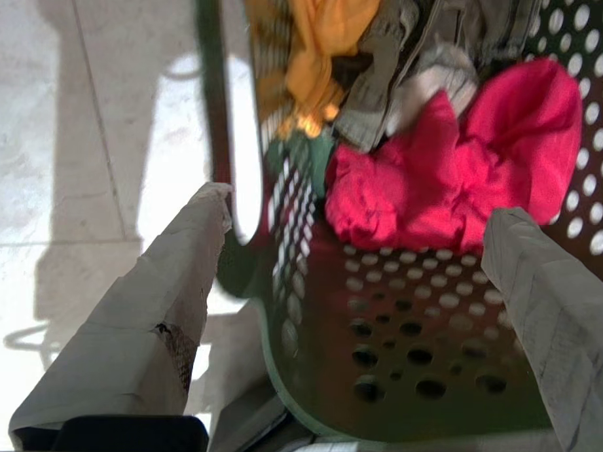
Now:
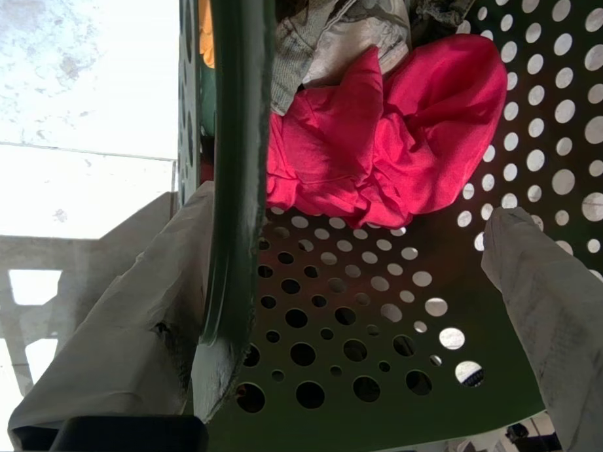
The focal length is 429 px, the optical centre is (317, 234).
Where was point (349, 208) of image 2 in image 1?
[449, 233]
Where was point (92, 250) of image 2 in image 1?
[232, 323]
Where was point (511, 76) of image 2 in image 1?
[583, 82]
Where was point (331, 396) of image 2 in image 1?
[451, 396]
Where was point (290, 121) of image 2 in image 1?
[382, 163]
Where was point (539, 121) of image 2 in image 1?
out of view
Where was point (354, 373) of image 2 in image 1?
[473, 376]
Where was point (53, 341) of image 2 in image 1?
[207, 415]
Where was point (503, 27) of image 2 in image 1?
[564, 46]
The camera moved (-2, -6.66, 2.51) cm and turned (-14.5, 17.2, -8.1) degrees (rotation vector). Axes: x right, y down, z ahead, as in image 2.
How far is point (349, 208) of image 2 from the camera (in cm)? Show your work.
In image 1: (449, 233)
Lens distortion: small
Corrected for the turn = (449, 233) rotated by (14.5, -17.2, 8.1) degrees = (324, 134)
Shift in y = 134 - 208 = -74 px
Pixels from centre = 134 - 234 = -100 px
Depth = (focal length * move down - pixels from centre * move ahead) / shift = (429 * (-6.66) - (-100) * 2.51) / (-74) = (-2857.14 - (-251)) / (-74) = -2606.14 / (-74) = 35.2 cm
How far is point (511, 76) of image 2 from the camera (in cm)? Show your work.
In image 1: (583, 82)
Lens distortion: small
Corrected for the turn = (583, 82) rotated by (14.5, -17.2, 8.1) degrees = (472, 9)
Shift in y = 9 - 76 = -67 px
Pixels from centre = 9 - 234 = -225 px
Depth = (focal length * move down - pixels from centre * move ahead) / shift = (429 * (-6.66) - (-225) * 2.51) / (-67) = (-2857.14 - (-564.75)) / (-67) = -2292.39 / (-67) = 34.2 cm
